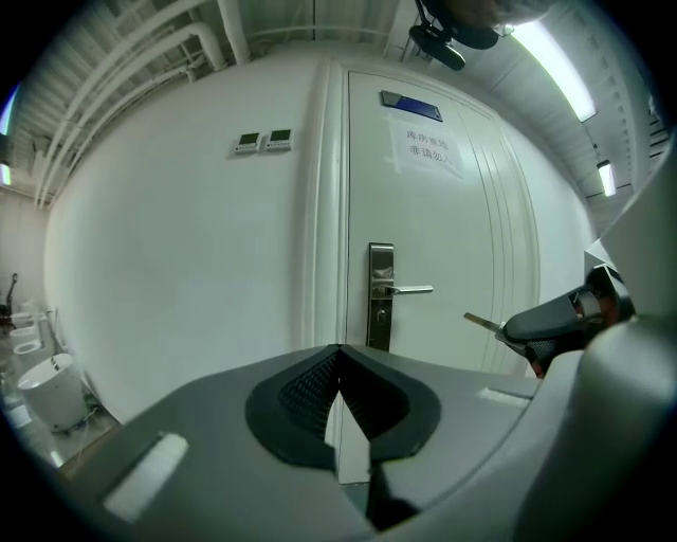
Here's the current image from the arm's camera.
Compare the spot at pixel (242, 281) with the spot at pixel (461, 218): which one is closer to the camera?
I'd say the spot at pixel (242, 281).

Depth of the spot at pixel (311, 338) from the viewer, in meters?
That's 0.392 meters.

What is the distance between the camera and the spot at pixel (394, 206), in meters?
About 0.440 meters.

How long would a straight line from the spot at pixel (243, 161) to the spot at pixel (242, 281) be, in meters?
approx 0.371 meters

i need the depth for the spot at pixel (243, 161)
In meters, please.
It's 0.402 meters away.

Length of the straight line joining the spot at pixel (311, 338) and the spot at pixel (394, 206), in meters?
Approximately 0.434 meters.

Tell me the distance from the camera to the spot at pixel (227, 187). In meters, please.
The camera is 0.397 meters from the spot at pixel (227, 187).

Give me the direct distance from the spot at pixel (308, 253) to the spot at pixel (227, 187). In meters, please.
Around 0.330 meters, point to point.

